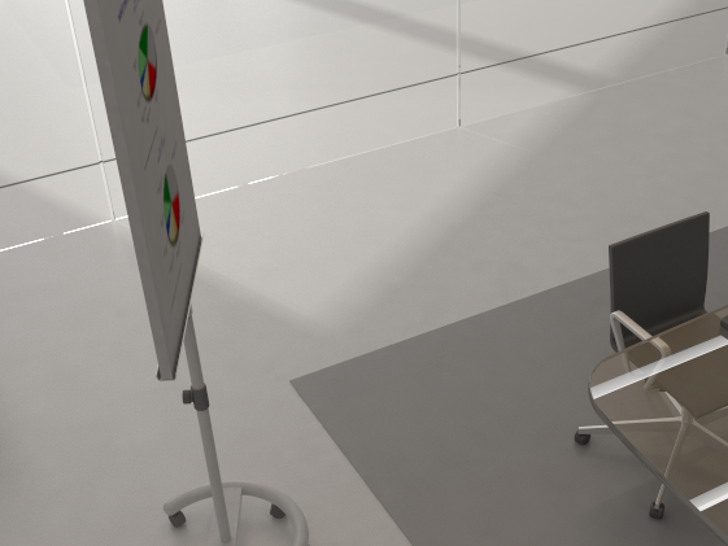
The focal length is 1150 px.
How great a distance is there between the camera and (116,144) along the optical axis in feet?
8.31

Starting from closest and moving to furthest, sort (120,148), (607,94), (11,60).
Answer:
1. (120,148)
2. (11,60)
3. (607,94)

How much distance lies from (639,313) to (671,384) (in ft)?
2.18

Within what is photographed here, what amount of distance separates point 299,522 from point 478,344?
4.05ft

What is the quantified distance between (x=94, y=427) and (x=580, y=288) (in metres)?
2.07

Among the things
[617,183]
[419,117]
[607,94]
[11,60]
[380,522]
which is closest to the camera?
[380,522]

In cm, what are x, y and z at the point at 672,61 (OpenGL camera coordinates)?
(181, 124, -669)

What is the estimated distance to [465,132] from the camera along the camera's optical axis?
615 centimetres

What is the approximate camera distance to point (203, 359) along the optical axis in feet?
15.2

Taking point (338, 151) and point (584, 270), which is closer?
point (584, 270)

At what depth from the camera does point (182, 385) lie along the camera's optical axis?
451 centimetres

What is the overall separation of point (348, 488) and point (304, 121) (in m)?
2.33

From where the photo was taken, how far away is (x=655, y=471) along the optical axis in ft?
9.70

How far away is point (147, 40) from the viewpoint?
2.82m

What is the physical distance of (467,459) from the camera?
406 centimetres

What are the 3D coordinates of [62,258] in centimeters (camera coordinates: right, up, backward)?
(-133, 6, -530)

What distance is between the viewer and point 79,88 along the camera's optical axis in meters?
5.17

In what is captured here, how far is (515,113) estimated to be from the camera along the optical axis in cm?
632

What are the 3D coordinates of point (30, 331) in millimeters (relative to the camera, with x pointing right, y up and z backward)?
(-1353, -243, -4856)

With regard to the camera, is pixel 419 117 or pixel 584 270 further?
pixel 419 117

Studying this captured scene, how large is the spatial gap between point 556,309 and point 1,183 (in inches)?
97.2

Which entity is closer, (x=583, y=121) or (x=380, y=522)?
(x=380, y=522)

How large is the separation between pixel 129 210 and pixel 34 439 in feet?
6.40
